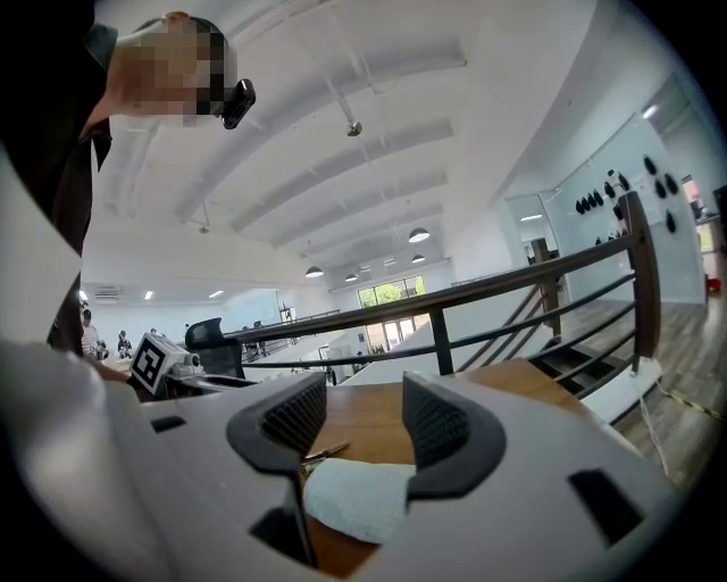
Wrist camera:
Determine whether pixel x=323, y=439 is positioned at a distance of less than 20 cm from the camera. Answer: no
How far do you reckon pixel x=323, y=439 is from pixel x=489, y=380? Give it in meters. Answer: 0.491 m
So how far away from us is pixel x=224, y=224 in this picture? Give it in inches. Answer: 143.6 in
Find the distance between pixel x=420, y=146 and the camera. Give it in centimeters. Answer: 267.7 cm
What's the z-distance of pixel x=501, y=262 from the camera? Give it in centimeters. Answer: 288.4 cm
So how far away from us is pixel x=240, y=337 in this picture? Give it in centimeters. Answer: 89.3 cm
